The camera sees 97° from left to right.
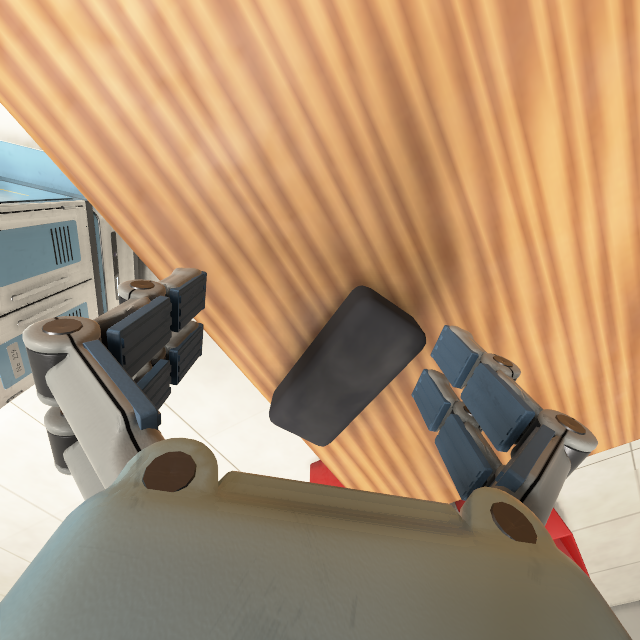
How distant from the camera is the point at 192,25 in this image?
14.8cm

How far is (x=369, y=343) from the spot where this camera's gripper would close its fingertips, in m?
0.05

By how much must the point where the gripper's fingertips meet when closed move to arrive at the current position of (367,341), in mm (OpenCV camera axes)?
(31, 4, 36)

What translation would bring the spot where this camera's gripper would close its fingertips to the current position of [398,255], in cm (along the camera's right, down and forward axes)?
(5.6, -5.6, 5.2)

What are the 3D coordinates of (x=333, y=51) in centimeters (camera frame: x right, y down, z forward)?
(0.7, -14.6, 15.2)

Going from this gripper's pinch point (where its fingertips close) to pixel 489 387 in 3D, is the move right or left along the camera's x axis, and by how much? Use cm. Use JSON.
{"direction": "right", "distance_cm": 6.4}

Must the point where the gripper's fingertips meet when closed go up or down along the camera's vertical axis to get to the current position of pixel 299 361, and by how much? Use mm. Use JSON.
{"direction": "down", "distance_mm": 23}

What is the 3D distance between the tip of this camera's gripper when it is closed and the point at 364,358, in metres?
0.05

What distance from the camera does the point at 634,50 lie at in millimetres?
152

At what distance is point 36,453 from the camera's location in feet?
4.72

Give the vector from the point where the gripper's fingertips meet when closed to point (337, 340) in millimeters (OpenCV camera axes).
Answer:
(12, 3, 38)

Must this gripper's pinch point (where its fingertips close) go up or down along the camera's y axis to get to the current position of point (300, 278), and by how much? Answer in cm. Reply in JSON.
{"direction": "up", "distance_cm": 4.1}

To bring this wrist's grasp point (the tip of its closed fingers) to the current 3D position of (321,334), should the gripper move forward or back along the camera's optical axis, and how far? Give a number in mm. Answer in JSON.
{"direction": "forward", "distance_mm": 60}

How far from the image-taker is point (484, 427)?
104 mm

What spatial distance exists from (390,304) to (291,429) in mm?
123

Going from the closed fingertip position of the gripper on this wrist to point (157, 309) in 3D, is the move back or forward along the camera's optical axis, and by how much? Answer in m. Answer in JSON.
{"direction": "back", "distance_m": 0.054}

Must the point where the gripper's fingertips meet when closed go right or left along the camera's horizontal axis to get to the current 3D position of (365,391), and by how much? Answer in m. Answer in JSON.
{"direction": "right", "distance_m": 0.033}

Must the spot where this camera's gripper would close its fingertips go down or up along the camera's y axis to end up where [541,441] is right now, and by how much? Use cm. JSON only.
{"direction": "down", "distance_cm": 2.3}

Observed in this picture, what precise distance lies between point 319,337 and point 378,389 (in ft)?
0.19

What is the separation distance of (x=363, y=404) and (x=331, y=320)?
67mm
